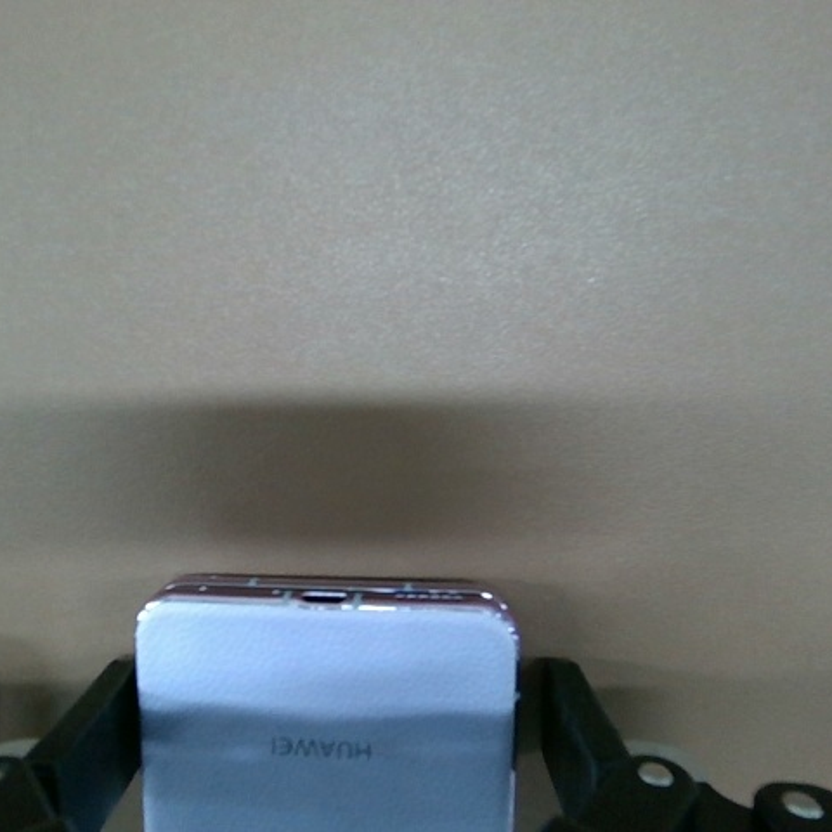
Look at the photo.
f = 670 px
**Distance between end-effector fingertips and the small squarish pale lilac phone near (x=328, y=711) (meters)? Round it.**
0.04 m

